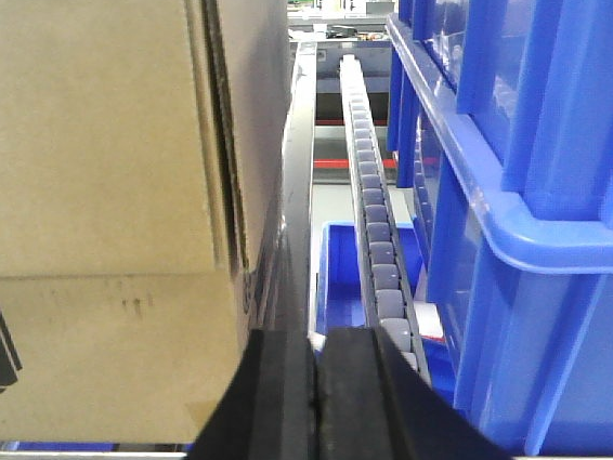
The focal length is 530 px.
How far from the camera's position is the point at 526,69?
226 mm

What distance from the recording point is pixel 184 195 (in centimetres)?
20.9

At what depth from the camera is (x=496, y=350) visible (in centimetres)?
28.8

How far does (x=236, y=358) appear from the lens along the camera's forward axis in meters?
0.270

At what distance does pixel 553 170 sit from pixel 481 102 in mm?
111

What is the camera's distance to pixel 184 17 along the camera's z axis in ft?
0.573

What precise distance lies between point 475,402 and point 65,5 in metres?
0.292

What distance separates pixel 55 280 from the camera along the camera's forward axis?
0.787 ft

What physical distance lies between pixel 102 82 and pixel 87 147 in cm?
2.6

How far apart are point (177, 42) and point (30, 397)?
208 millimetres

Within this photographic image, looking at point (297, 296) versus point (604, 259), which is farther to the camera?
point (297, 296)

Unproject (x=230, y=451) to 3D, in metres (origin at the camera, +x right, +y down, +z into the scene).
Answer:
(-0.011, 0.031, 0.076)

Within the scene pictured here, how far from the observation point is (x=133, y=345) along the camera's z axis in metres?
0.265

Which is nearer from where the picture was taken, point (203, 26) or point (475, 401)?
point (203, 26)

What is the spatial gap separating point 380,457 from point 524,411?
0.259 m

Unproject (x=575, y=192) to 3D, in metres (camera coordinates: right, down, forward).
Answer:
(0.113, -0.016, 0.226)

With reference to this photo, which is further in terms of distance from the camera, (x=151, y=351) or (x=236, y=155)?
(x=151, y=351)

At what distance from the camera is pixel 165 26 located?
0.578ft

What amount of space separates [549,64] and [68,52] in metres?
0.184

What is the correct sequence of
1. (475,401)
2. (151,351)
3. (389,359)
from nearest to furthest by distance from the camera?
1. (389,359)
2. (151,351)
3. (475,401)

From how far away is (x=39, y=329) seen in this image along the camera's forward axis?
25.9 centimetres

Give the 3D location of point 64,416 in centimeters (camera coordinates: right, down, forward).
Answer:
(-12.9, 9.9, 29.1)

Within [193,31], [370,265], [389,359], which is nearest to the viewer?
[389,359]
